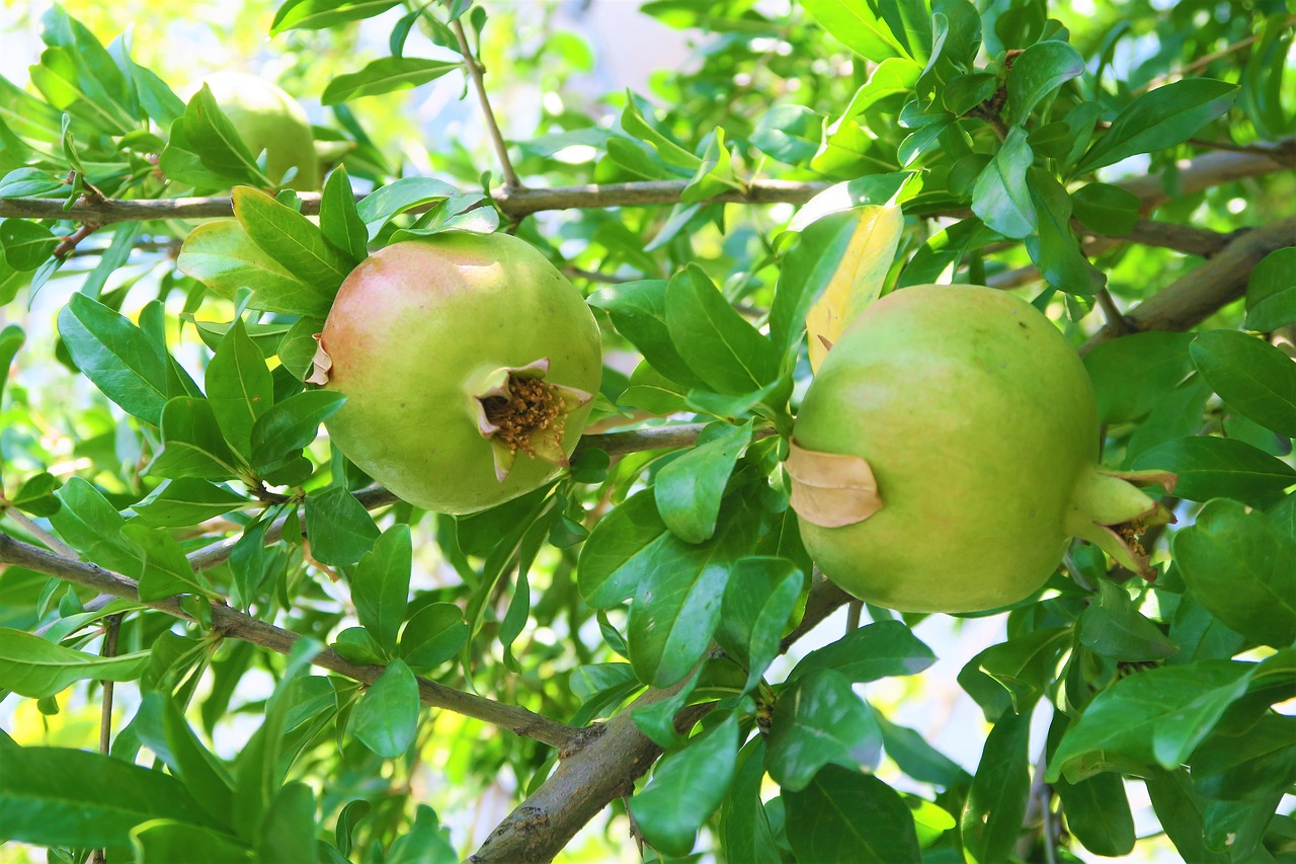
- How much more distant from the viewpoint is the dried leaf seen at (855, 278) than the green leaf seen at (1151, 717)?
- I'd say 0.067 m.
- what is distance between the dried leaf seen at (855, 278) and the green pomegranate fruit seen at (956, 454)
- It's about 0.068 m.
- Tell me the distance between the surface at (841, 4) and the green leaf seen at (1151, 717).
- It's about 0.224 m.
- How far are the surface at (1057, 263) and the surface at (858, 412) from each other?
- Somewhere around 0.096 m.
